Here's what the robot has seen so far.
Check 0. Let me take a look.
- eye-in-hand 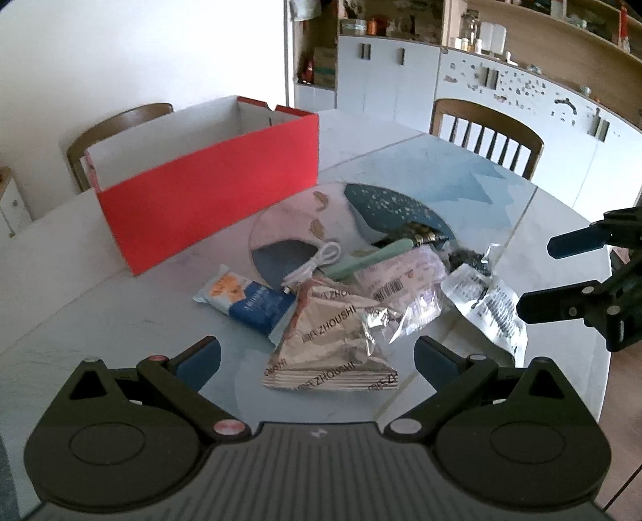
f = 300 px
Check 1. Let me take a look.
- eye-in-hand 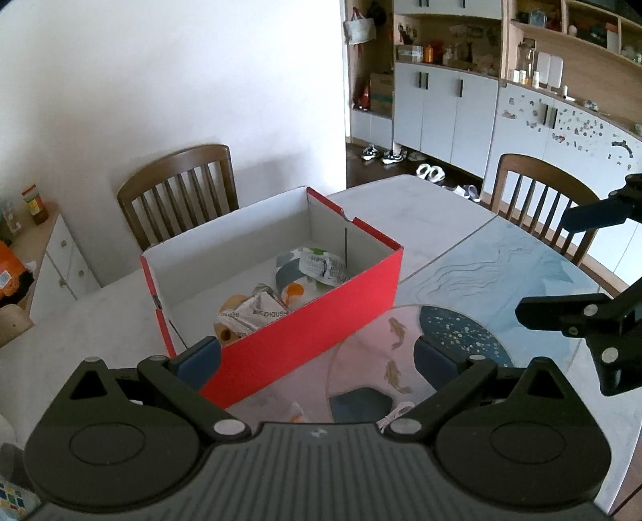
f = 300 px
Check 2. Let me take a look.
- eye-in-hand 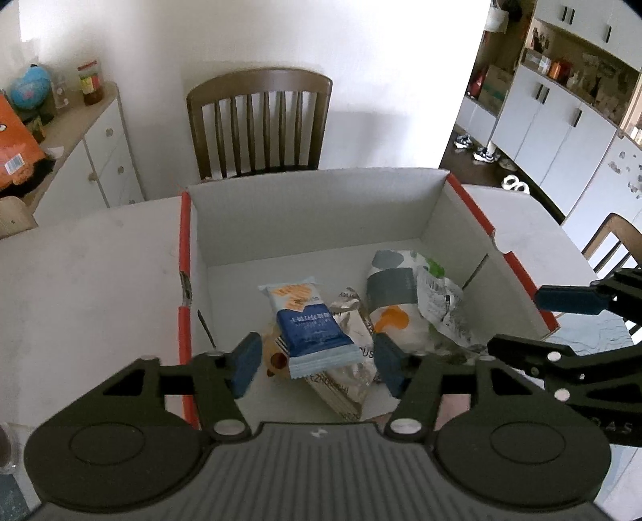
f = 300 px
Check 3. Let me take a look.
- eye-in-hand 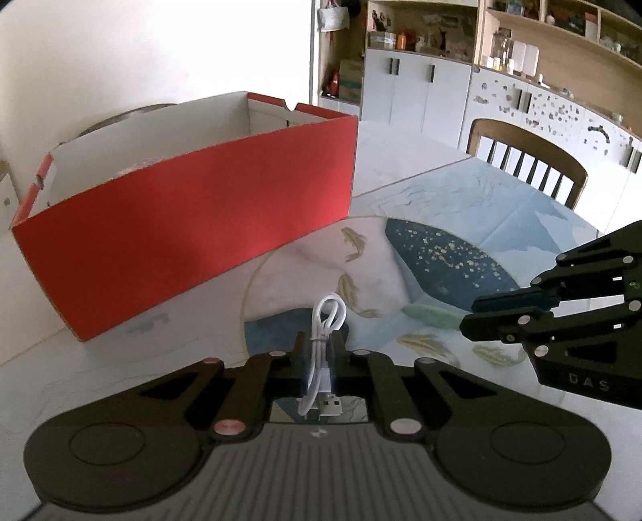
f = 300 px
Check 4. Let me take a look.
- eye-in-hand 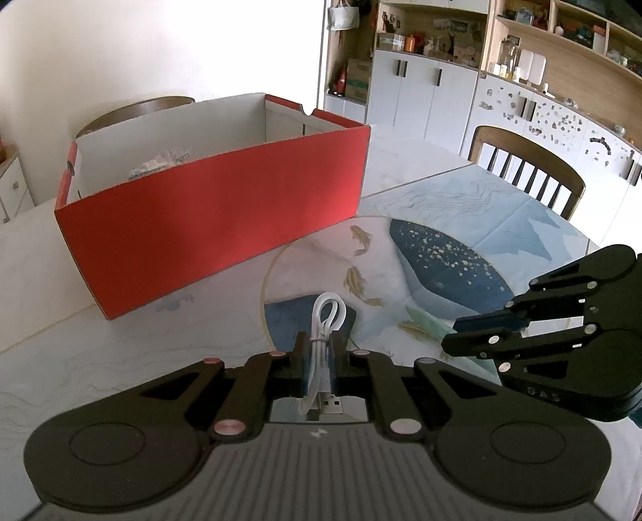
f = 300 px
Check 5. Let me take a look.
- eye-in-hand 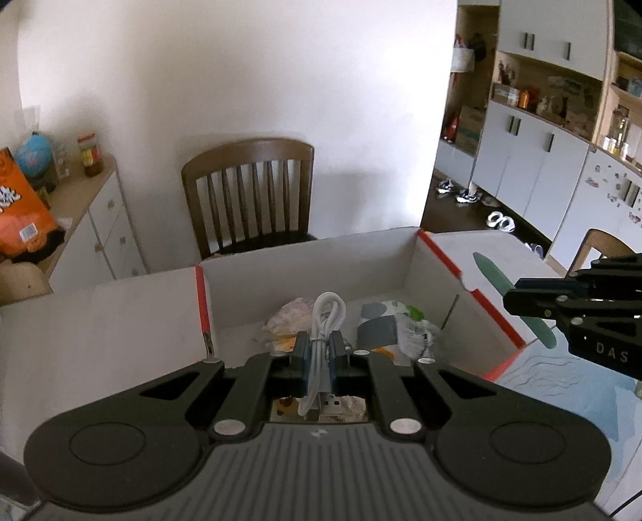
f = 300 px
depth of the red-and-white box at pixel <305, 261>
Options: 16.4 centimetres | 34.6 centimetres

34.6 centimetres

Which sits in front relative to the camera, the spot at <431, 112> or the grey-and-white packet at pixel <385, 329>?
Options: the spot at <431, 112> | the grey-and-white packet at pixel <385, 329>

the grey-and-white packet at pixel <385, 329>

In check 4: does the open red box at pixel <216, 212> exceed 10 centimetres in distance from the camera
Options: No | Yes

Yes

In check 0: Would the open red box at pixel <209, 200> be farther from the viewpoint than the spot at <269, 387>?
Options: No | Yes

Yes

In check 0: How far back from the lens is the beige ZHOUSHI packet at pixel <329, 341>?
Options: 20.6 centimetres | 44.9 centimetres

20.6 centimetres

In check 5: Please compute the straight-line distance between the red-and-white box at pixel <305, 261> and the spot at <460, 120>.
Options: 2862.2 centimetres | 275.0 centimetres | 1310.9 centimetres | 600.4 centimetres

275.0 centimetres

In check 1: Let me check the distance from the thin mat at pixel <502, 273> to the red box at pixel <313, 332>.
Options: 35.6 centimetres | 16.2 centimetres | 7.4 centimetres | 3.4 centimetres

35.6 centimetres

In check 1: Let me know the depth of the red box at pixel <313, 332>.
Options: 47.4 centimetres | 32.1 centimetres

32.1 centimetres

